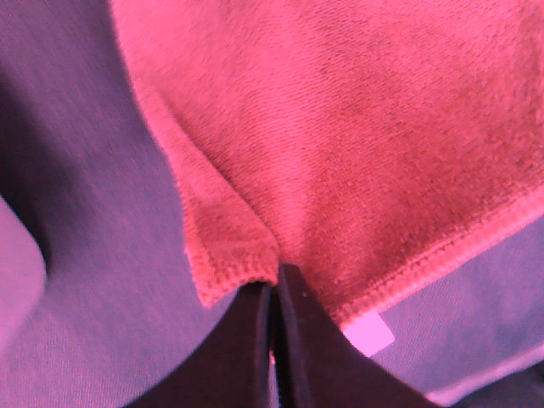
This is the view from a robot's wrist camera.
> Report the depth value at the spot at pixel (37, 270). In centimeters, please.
23.9 cm
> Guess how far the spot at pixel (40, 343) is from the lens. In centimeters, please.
27.4 cm
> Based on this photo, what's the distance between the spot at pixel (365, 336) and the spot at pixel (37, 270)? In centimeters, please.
20.6 cm
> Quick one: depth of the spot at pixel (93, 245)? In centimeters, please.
25.3 cm
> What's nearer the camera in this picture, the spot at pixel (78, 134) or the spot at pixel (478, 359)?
the spot at pixel (78, 134)
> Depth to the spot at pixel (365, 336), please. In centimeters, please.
28.2 cm
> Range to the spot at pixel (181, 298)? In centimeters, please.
26.9 cm
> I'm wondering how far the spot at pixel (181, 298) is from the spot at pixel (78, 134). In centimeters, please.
11.7 cm
